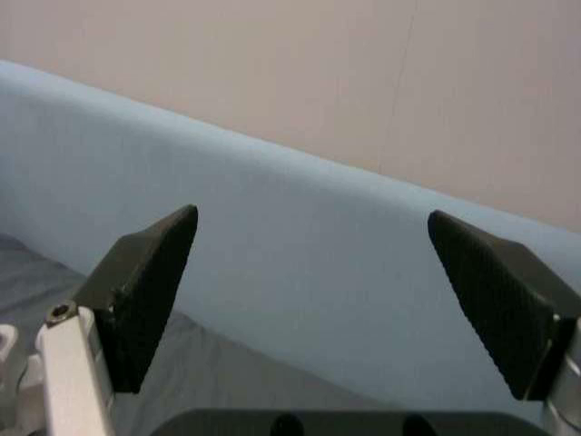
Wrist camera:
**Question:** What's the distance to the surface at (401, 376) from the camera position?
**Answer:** 68.7 cm

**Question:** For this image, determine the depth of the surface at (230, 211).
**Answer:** 70.6 cm

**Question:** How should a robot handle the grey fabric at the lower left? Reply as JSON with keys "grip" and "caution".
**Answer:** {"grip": "pinch a loose fold gently", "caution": "lift slowly so it does not snag or drag"}

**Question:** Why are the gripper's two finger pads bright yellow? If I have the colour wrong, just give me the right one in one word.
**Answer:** Black

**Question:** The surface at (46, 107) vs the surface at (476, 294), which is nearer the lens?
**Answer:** the surface at (476, 294)

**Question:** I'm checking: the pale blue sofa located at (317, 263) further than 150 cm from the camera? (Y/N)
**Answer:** N

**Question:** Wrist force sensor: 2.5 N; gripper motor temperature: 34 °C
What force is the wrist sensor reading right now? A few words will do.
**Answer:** 2.5 N

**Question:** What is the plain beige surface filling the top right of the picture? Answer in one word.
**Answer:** Wall

